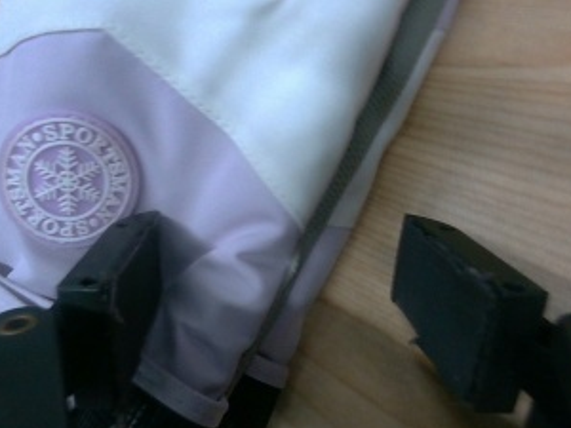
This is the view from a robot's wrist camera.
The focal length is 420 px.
the round snowflake badge physical width = 2.9 centimeters
depth at the round snowflake badge = 9.4 centimeters
